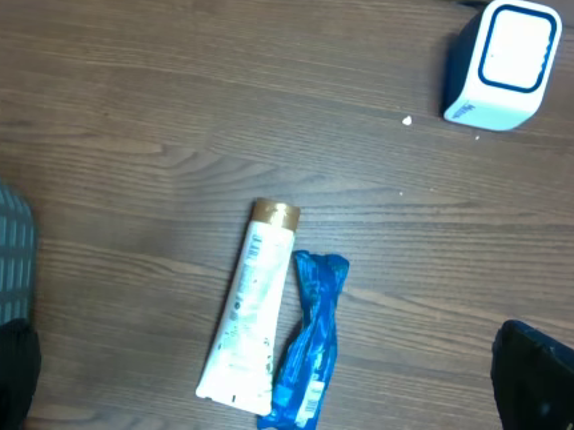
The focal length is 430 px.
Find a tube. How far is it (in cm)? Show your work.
Position in the image: (235, 385)
Opposite edges: (231, 405), (292, 206)
Size in pixels = √((292 - 231)² + (405 - 206)²) = 208 px
Physical size ≈ 21.0 cm
Depth = focal length × physical size / size in pixels = 430 × 21.0 / 208 = 43.4 cm
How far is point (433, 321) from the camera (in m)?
0.480
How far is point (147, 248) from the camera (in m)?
0.468
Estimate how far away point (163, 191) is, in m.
0.480
